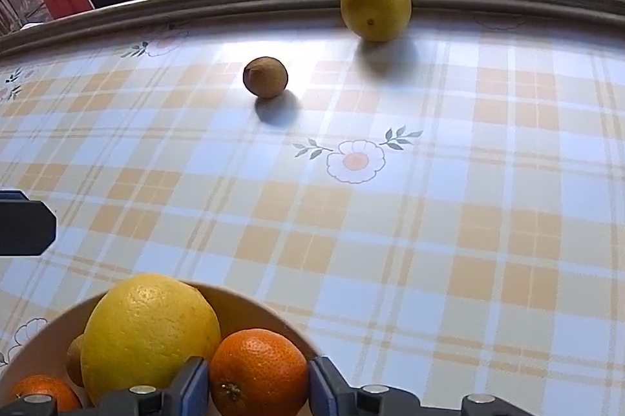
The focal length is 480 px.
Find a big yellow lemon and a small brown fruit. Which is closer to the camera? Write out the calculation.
Big yellow lemon: pixel (151, 334), depth ≈ 16.4 cm
Small brown fruit: pixel (266, 77), depth ≈ 28.0 cm
Comparison: 16.4 < 28.0
Closer to the camera: big yellow lemon
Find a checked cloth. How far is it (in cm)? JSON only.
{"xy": [517, 243], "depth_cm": 19.3}
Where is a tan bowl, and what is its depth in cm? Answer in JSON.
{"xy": [32, 347], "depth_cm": 21.9}
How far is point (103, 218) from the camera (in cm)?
28.9
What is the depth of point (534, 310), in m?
0.175
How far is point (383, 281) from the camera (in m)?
0.207
